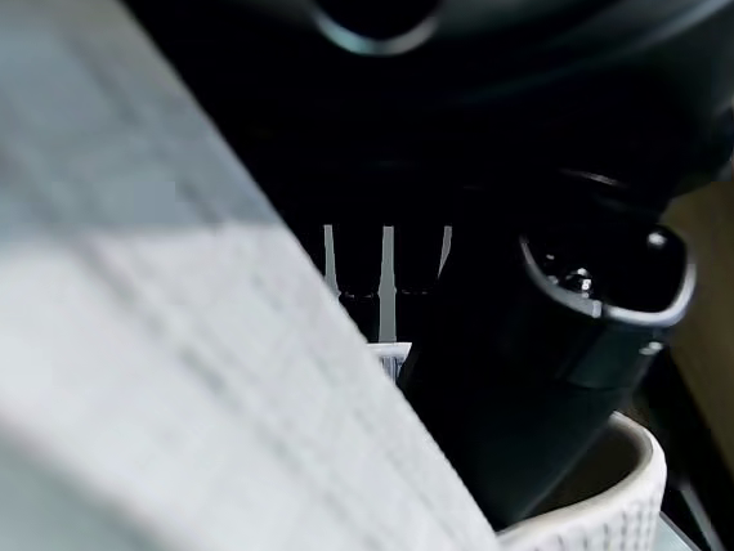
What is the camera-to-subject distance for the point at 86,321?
3.6 centimetres

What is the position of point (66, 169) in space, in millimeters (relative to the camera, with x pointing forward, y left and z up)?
(38, 27, 9)

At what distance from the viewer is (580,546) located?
0.210 feet

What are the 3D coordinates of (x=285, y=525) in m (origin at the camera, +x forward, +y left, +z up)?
(0.036, 0.008, -0.023)

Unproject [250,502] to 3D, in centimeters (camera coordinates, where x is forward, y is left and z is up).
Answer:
(3.6, 1.1, -2.1)

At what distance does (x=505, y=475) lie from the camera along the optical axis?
0.07m

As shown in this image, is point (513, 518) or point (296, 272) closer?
point (296, 272)

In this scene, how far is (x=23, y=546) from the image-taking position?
0.03 m

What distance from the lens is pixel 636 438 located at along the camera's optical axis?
76 mm

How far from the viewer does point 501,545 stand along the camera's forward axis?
60mm

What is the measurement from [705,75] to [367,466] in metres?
0.06

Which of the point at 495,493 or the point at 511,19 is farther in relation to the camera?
the point at 495,493

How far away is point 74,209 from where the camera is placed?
0.04m

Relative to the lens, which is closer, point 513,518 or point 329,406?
point 329,406

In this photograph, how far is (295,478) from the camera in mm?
40

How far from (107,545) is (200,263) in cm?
2.6

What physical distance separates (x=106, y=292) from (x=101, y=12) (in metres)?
0.03

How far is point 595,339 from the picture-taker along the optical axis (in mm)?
51

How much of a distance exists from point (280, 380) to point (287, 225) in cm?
3.0

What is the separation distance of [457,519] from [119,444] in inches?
1.71
